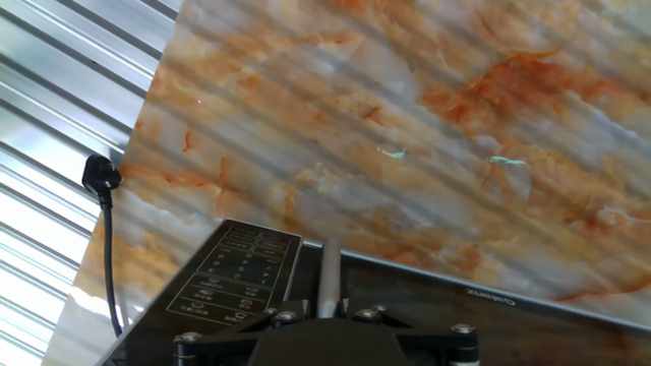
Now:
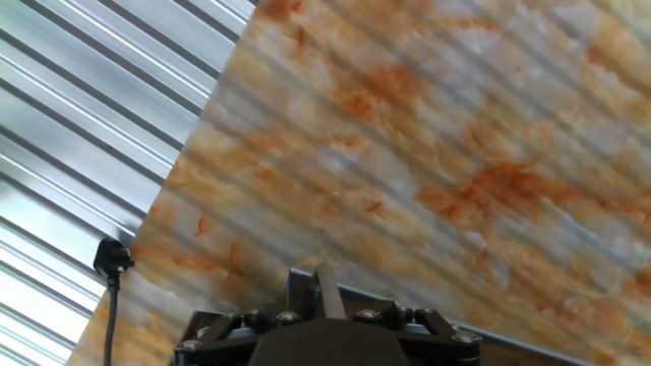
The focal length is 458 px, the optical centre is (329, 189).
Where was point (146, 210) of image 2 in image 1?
[132, 126]
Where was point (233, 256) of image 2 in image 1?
[224, 172]
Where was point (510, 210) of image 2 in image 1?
[529, 109]
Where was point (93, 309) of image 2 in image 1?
[91, 229]
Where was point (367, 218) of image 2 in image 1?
[364, 125]
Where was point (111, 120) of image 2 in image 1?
[87, 31]
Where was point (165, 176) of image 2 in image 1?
[147, 88]
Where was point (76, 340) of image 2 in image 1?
[79, 260]
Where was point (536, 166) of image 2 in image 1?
[560, 54]
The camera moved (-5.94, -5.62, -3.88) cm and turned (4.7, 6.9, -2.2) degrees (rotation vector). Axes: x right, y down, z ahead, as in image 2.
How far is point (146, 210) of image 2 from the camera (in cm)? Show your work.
Same point in image 1: (132, 126)
Lens distortion: small
Without the rotation = (132, 126) rotated by (-4.7, -6.9, 2.2) degrees = (67, 152)
Disparity in x = 67 − 146 = -79 px
Pixels from centre = 67 − 329 = -262 px
Depth = (focal length × move right − pixels from centre × move ahead) / disparity = (458 × (-5.94) − (-262) × (-3.88)) / (-79) = (-2720.52 − 1016.56) / (-79) = -3737.08 / (-79) = 47.3 cm
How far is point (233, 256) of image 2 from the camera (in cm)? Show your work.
Same point in image 1: (224, 172)
Lens distortion: small
Without the rotation = (224, 172) rotated by (-4.7, -6.9, 2.2) degrees = (164, 204)
Disparity in x = 164 − 233 = -69 px
Pixels from centre = 164 − 329 = -165 px
Depth = (focal length × move right − pixels from centre × move ahead) / disparity = (458 × (-5.94) − (-165) × (-3.88)) / (-69) = (-2720.52 − 640.2) / (-69) = -3360.72 / (-69) = 48.7 cm
